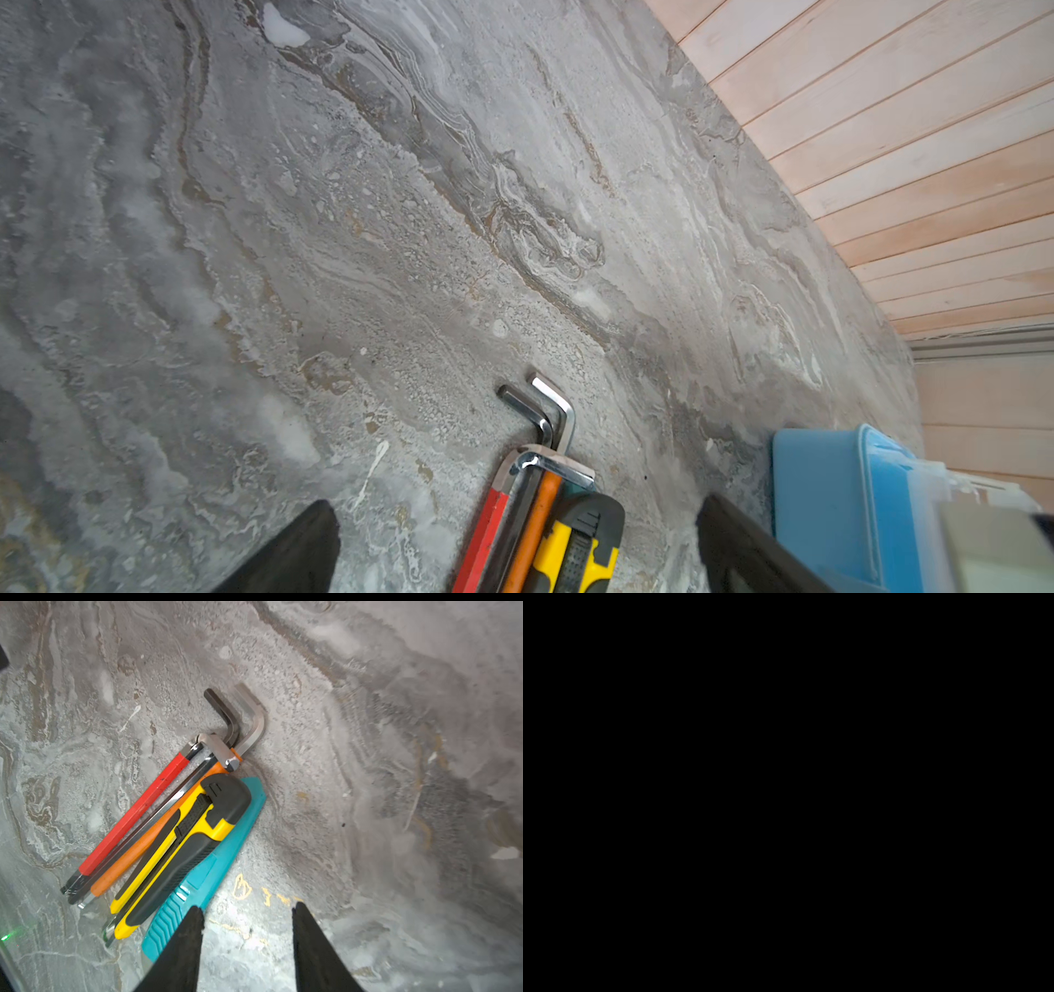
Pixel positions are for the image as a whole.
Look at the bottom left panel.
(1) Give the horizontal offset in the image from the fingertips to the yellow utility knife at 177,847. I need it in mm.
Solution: 40 mm left.
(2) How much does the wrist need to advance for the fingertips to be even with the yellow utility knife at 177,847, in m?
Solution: 0.052 m.
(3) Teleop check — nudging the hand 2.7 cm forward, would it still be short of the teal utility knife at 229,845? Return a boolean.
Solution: True
